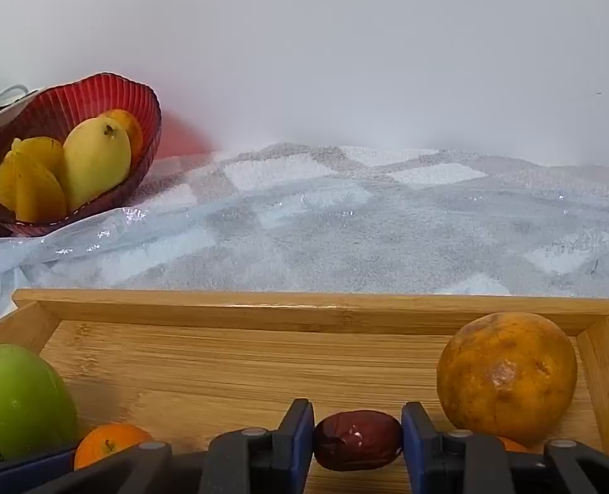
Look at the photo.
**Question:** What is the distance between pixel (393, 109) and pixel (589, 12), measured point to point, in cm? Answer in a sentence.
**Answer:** The segment joining pixel (393, 109) and pixel (589, 12) has a length of 24.4 centimetres.

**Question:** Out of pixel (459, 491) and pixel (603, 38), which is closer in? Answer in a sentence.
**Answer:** Comparing pixel (459, 491) with pixel (603, 38), the nearer to the camera is pixel (459, 491).

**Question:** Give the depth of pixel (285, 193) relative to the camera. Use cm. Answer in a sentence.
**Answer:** Pixel (285, 193) sits 39.6 centimetres from the camera.

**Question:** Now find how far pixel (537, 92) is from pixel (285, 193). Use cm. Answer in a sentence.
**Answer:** Going straight from pixel (285, 193) to pixel (537, 92) covers 29.1 centimetres.

